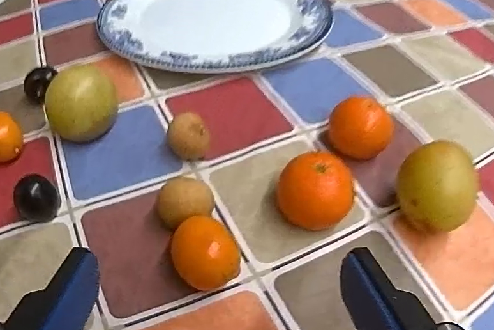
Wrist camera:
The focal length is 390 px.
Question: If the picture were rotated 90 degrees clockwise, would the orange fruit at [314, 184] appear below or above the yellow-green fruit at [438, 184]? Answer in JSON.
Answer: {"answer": "above"}

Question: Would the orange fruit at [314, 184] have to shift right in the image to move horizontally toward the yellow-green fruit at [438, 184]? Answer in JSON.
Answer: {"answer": "yes"}

